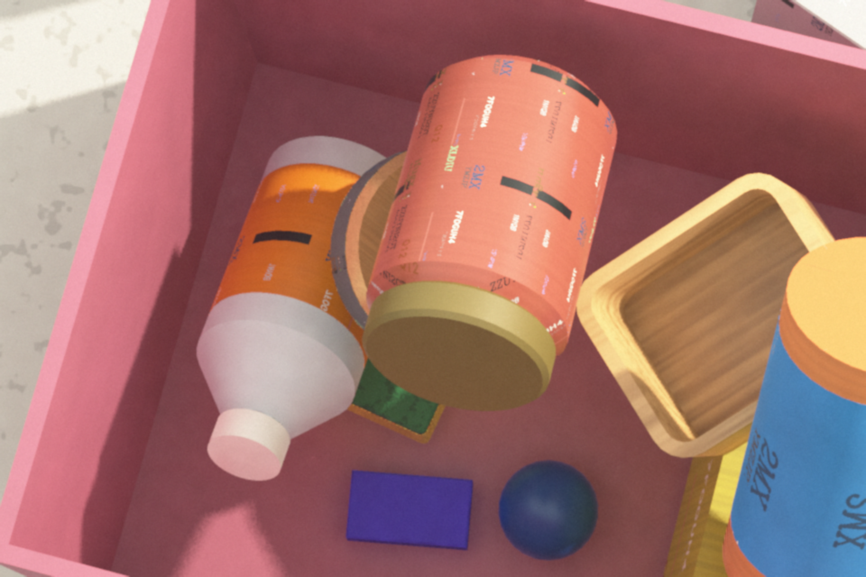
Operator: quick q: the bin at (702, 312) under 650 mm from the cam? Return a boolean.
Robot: false
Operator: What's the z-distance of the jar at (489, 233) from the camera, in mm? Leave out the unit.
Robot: 957
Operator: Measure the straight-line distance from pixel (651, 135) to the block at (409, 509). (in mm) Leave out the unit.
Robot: 192
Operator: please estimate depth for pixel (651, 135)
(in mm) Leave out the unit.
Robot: 1160
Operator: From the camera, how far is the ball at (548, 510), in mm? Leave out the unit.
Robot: 1133
